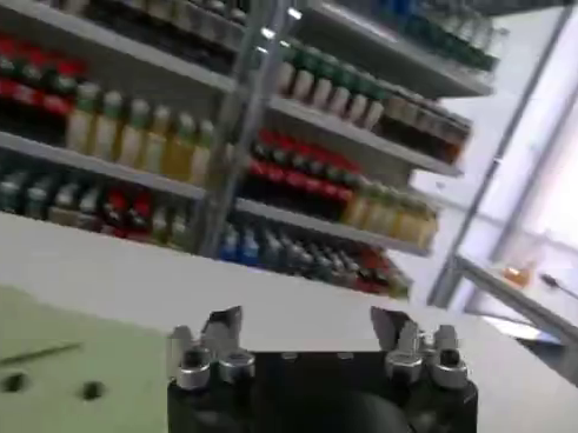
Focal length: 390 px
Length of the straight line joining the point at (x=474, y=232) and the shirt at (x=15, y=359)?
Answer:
Approx. 107.7 inches.
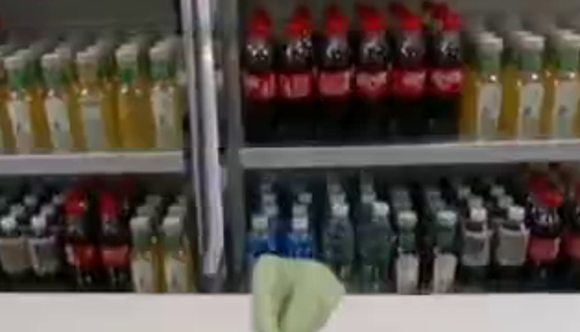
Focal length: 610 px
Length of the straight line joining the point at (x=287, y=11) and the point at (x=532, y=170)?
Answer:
Approx. 25.8 inches.
